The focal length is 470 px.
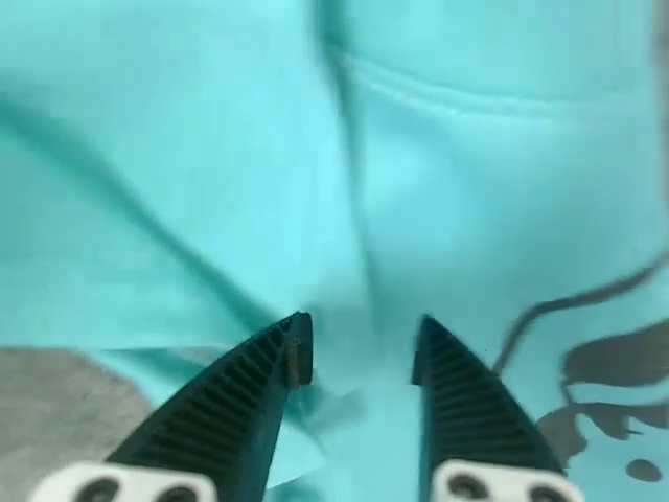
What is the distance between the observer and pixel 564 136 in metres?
0.11

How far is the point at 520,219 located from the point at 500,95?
0.03 m

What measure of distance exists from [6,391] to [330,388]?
10.5 centimetres

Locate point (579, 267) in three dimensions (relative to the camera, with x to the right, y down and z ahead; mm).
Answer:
(61, 4, 123)

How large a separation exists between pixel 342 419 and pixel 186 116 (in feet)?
0.35

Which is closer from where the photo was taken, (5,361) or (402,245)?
(402,245)

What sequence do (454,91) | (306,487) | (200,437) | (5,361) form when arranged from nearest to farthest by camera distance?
1. (200,437)
2. (454,91)
3. (5,361)
4. (306,487)

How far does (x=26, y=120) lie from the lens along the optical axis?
11.1cm

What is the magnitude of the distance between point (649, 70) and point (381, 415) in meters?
0.12

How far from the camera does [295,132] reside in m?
0.11

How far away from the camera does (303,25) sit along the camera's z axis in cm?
10.2

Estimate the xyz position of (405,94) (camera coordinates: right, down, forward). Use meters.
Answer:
(0.013, -0.035, 0.105)

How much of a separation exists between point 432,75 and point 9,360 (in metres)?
0.15

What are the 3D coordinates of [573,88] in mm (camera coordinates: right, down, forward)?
(51, -36, 105)

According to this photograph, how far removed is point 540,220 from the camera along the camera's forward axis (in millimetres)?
118

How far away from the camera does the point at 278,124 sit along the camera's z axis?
0.11 m

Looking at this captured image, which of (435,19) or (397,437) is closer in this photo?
(435,19)

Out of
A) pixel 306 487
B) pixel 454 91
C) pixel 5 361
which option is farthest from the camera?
pixel 306 487

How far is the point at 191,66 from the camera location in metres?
0.11

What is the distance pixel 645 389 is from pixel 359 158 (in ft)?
0.36

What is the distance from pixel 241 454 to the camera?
0.08m

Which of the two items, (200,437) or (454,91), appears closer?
(200,437)

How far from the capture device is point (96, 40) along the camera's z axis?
0.339ft
